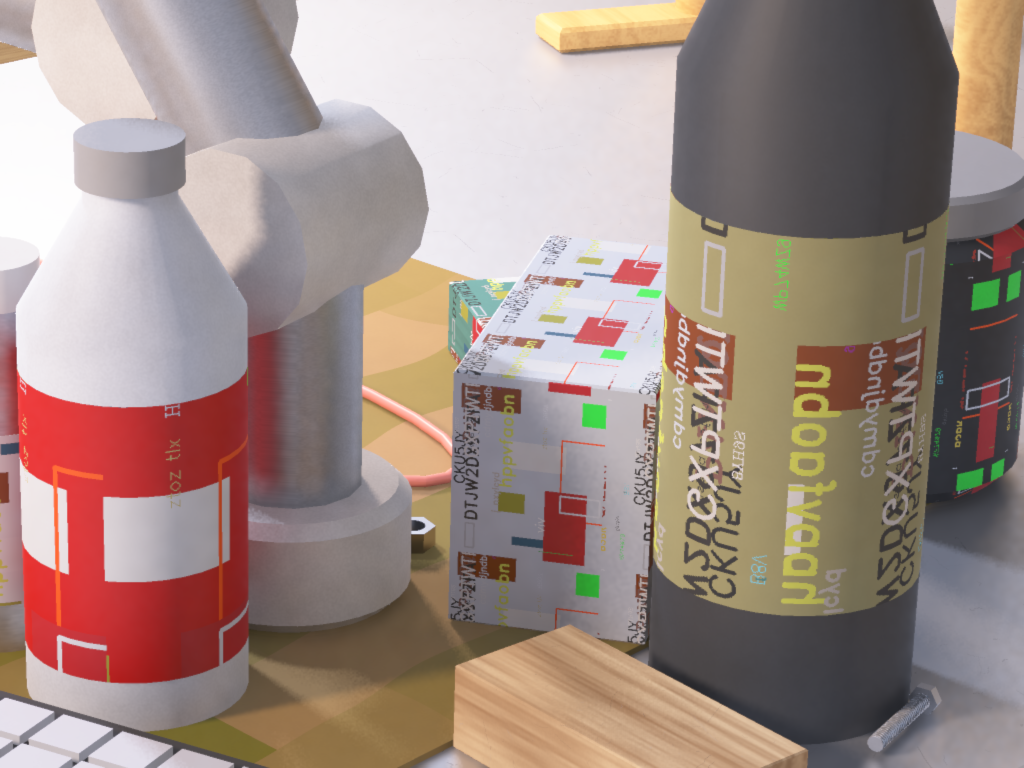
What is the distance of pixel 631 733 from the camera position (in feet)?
2.905

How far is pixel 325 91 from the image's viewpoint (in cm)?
149.8

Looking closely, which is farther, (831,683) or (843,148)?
(831,683)

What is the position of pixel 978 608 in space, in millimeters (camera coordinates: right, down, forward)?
(142, 68, 1022)

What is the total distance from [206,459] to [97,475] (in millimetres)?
30

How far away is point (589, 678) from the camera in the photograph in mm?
914

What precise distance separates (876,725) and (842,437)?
0.306 ft

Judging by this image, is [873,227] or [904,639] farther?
[904,639]

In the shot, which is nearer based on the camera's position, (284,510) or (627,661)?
(627,661)

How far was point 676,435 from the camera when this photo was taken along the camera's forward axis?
3.033ft

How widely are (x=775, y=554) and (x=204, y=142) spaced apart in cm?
20.1

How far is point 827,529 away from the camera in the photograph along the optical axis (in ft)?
2.994

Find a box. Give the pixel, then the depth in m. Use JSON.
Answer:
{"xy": [561, 446], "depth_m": 0.970}

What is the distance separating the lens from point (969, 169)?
3.529ft

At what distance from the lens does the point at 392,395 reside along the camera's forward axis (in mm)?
1162

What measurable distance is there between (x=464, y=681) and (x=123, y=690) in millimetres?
94

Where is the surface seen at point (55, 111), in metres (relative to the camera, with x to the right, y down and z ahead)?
(-0.199, -0.119, 1.460)

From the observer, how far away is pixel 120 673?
0.922 m
